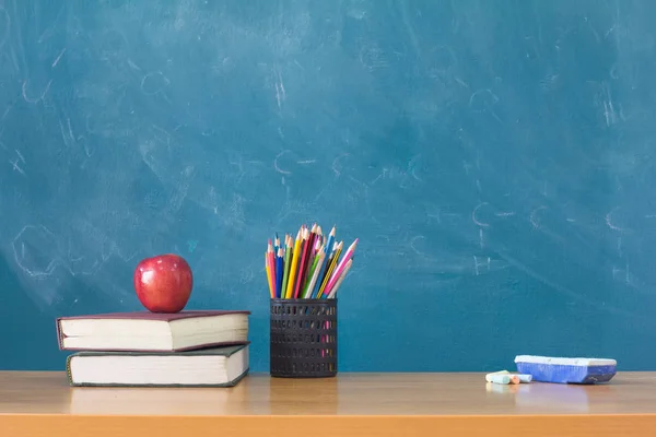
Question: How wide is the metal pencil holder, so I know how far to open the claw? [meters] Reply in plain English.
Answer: To fit around the metal pencil holder, the fingers should spread 0.08 meters.

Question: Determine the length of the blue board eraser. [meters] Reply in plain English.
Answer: The longest measurement of the blue board eraser is around 0.12 meters.

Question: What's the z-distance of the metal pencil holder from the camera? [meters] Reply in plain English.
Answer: In this image, the depth of the metal pencil holder is roughly 1.65 meters.

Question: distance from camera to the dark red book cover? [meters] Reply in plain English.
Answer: The camera sees the dark red book cover at a depth of 1.54 meters.

